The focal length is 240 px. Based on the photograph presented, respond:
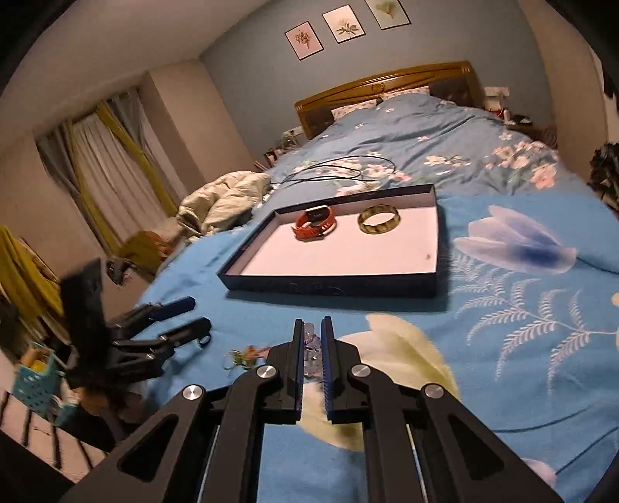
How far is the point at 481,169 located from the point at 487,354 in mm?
648

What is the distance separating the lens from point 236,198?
97.3 cm

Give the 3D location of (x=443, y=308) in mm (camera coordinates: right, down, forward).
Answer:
(119, 36, 186)

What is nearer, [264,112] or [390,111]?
[390,111]

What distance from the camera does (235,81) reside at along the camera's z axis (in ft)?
6.971

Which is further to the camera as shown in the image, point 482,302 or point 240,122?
point 240,122

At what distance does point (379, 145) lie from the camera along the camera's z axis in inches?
37.75

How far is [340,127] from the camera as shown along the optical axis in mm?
1738

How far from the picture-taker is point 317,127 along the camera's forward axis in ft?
7.072

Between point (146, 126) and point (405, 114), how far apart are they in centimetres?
276.9

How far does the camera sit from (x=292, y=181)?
0.793 meters

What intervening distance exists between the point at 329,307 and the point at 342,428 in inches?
5.04

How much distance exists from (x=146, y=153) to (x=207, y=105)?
0.945m

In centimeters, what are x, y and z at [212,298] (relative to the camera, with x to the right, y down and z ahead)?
(-15.8, 4.8, 35.8)

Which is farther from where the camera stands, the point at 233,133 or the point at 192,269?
the point at 233,133

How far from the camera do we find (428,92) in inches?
55.37

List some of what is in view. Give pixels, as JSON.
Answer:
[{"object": "pale purple bead strand", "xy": [312, 344]}]

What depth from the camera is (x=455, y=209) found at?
278mm
